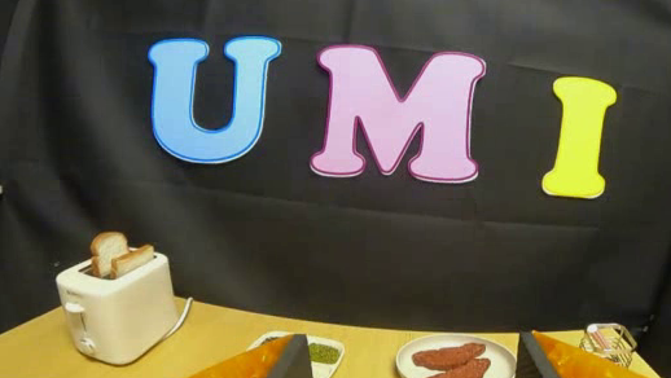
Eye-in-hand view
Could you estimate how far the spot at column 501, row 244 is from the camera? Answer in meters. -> About 0.843 m
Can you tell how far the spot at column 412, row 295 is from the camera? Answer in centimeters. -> About 87.8 cm
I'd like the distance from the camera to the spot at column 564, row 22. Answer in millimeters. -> About 770 mm
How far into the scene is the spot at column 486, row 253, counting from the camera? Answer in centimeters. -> About 84.9 cm
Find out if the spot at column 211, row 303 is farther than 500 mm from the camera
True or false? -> True
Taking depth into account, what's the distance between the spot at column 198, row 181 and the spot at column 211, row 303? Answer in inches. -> About 12.6 in
